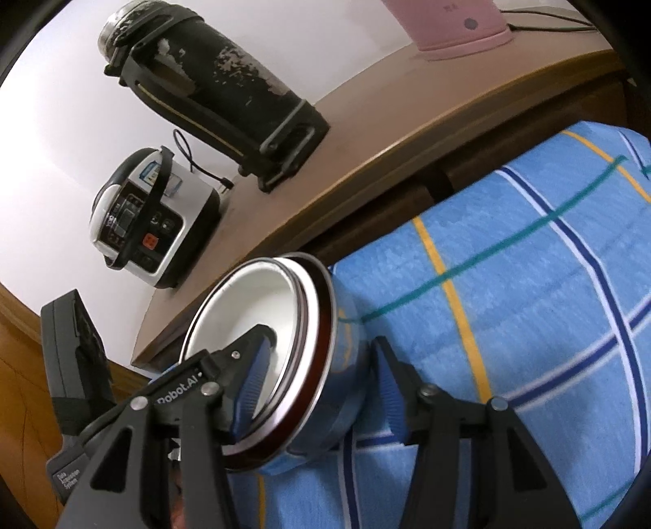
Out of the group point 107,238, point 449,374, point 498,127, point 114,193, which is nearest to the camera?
point 449,374

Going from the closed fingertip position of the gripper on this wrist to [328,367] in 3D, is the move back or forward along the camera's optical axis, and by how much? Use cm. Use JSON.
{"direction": "back", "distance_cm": 4.4}

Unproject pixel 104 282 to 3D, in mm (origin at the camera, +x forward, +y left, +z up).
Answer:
(502, 590, -11)

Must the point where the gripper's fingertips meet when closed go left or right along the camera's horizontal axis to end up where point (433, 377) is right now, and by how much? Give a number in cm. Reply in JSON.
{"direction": "right", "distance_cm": 5.6}

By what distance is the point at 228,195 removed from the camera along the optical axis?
457mm

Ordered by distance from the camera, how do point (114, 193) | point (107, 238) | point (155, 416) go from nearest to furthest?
point (155, 416) < point (114, 193) < point (107, 238)

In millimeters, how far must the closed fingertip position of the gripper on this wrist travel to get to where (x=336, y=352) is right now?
42

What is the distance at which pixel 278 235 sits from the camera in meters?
0.207

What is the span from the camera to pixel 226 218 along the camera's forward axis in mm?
356

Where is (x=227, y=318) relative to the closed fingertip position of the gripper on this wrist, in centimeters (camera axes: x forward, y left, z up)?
(3.2, 6.3, 0.9)

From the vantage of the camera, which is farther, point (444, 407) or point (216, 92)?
point (216, 92)

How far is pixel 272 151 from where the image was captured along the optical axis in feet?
0.738

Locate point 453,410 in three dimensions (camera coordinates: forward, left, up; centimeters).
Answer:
(6.1, -4.2, -4.1)

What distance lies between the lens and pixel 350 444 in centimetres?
11.6

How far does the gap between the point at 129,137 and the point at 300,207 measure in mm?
612

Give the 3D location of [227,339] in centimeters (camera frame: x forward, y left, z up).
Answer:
(16.2, 6.3, -4.3)

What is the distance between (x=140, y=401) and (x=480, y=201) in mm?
205

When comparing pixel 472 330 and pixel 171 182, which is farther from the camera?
pixel 171 182

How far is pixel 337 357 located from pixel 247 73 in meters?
0.268

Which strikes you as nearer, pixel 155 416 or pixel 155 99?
pixel 155 416

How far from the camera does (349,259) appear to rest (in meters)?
0.195

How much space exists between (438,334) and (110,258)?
17.56 inches

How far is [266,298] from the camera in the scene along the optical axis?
15.1 cm

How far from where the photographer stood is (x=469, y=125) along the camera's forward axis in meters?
0.127

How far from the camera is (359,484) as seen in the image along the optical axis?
9.8cm

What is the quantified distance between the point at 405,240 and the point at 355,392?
109 mm
